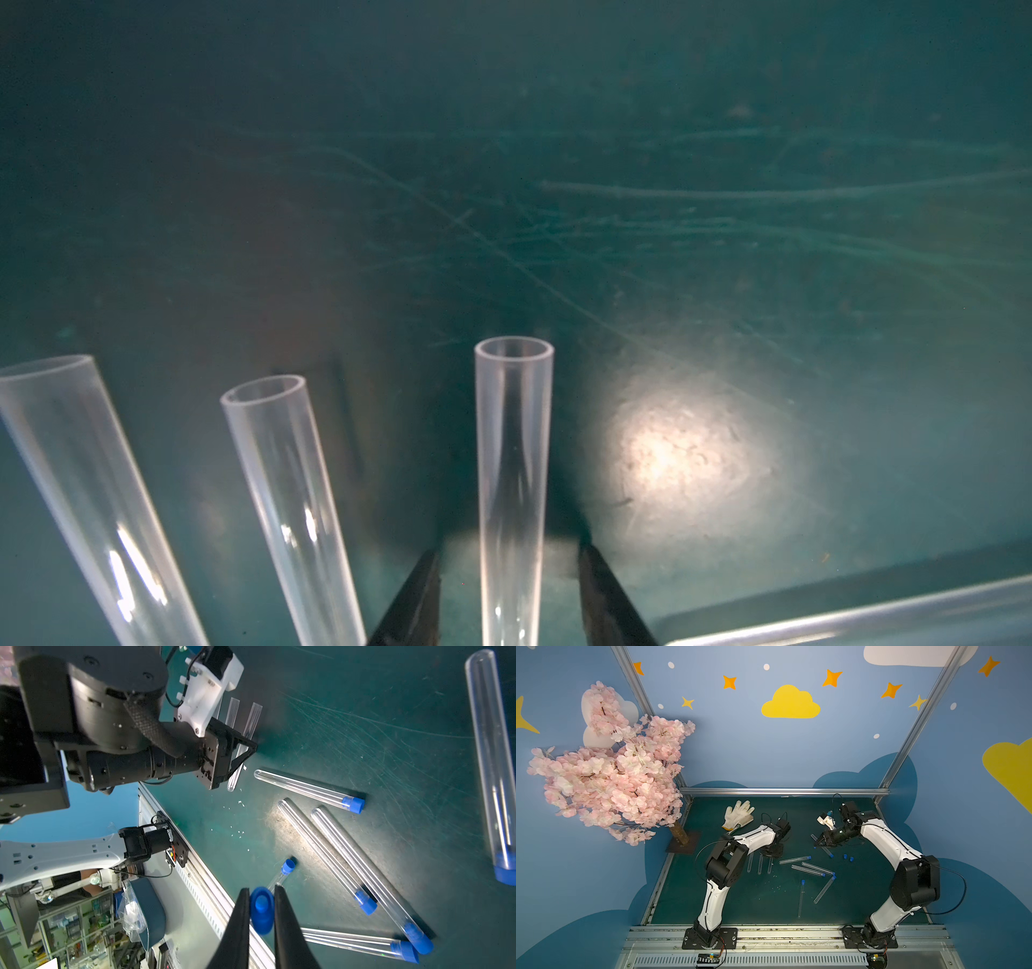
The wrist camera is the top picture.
Q: fingertips to the uncapped tube located at (514,448), full move in tool frame pls
I need it in centimeters. A rough figure will do. Count right and down and forward as positive.
A: 0, -3, 0
